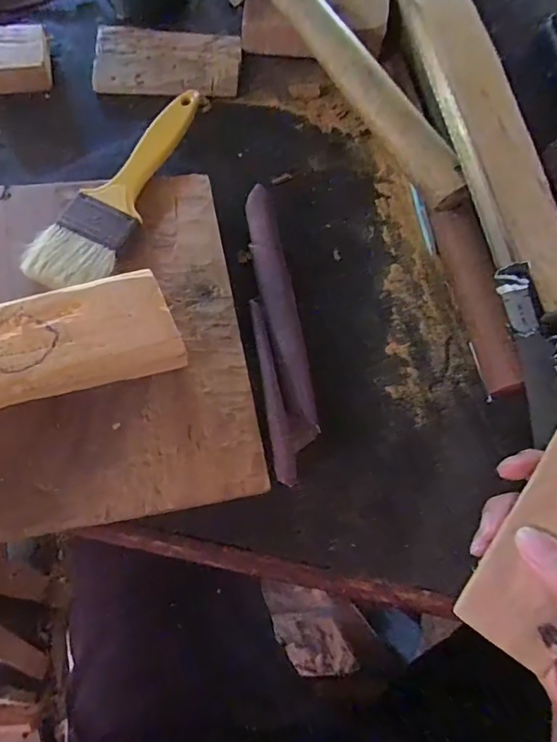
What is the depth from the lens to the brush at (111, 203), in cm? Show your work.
Edge pixels: (201, 98), (27, 277)
True size across the view: about 16.2 cm
Size in the image = sqrt((201 - 27)^2 + (277 - 98)^2) = 250 px
Focal length: about 500 px
Depth = focal length * true size / size in the image = 500 * 16.2 / 250 = 32.4 cm
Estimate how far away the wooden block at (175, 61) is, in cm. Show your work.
Edge pixels: (94, 58), (239, 67)
True size across the view: about 11.5 cm
Size in the image = sqrt((239 - 94)^2 + (67 - 58)^2) = 145 px
Depth = focal length * true size / size in the image = 500 * 11.5 / 145 = 39.7 cm
